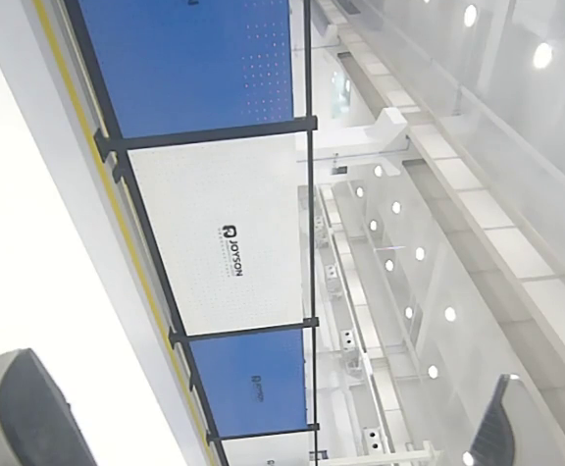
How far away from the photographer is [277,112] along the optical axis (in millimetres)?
2373

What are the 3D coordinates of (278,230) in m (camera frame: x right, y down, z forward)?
(-0.023, -0.003, 2.552)

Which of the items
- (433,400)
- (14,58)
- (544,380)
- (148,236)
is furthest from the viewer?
(433,400)

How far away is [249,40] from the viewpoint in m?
2.237

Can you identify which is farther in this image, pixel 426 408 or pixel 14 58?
pixel 426 408

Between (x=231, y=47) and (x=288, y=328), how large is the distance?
1.534 metres

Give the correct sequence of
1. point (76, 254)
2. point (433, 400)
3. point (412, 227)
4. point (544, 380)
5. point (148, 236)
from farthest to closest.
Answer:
point (412, 227) > point (433, 400) > point (544, 380) > point (148, 236) > point (76, 254)

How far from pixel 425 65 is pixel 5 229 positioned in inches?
281.24

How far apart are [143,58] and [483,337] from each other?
14.117 ft

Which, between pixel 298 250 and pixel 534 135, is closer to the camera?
pixel 298 250

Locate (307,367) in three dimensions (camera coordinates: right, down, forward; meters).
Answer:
(0.184, 0.944, 3.033)

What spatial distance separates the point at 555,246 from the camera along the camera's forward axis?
4342 mm

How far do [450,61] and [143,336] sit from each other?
535.9 centimetres

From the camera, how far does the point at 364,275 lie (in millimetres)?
7212

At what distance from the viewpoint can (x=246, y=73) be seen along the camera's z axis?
7.515 ft

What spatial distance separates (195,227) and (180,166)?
12.81 inches

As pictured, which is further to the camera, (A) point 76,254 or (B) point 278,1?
(B) point 278,1

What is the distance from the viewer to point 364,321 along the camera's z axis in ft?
22.187

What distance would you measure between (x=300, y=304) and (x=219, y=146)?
3.356 ft

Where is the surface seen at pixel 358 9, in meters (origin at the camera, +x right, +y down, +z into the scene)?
(1.323, -3.763, 9.126)

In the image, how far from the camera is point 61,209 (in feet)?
1.602

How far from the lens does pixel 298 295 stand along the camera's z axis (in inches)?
107.15

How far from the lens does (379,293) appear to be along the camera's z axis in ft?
22.992
